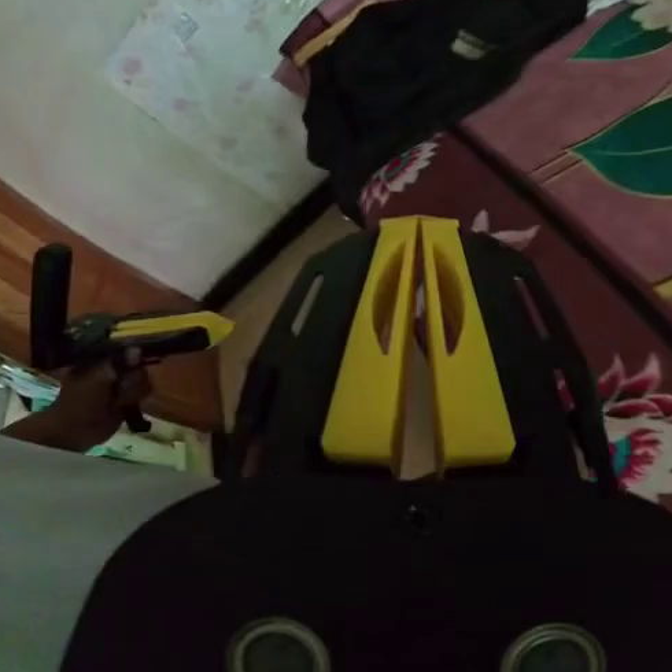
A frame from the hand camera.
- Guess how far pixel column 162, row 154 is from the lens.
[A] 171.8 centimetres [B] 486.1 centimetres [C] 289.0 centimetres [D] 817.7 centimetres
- [A] 171.8 centimetres
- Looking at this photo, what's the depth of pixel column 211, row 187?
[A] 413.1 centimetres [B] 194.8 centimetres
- [B] 194.8 centimetres
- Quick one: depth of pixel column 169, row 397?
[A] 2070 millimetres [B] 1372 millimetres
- [A] 2070 millimetres
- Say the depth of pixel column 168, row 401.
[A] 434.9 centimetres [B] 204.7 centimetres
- [B] 204.7 centimetres
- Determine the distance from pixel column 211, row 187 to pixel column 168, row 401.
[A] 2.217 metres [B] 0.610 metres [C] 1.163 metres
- [C] 1.163 metres
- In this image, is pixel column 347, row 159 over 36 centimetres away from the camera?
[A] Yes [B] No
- [A] Yes
